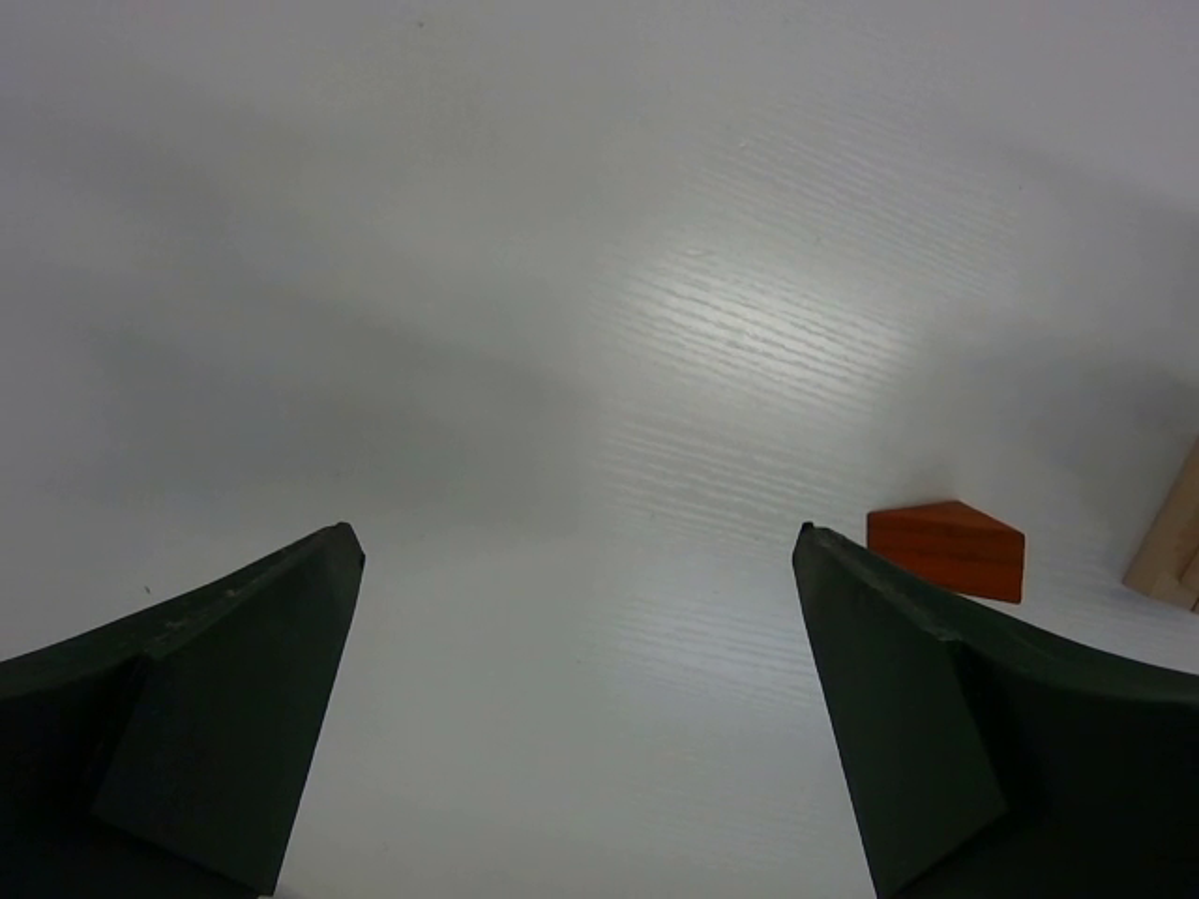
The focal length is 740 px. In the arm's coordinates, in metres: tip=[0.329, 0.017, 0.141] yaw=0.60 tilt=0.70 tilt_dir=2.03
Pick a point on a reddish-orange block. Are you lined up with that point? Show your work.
Reddish-orange block: pixel (950, 544)
Spot straight below the gripper: (544, 435)
Error right in the image ≈ 0.158 m
Error up in the image ≈ -0.044 m
Image right, in the arm's axes = (cos(yaw), sin(yaw)) = (cos(0.60), sin(0.60)) = (0.825, 0.565)
Image up, in the arm's axes = (-sin(yaw), cos(yaw)) = (-0.565, 0.825)
Move = error right × image right + error up × image up = 0.158 × (0.825, 0.565) + (-0.044) × (-0.565, 0.825) = (0.155, 0.053) m
New position = tip + move = (0.329, 0.017) + (0.155, 0.053) = (0.484, 0.070) m
Distance to move = √(0.155² + 0.053²) = 0.164 m
Lined up (within 0.02 m)? 0.164 ≥ 0.02, so no
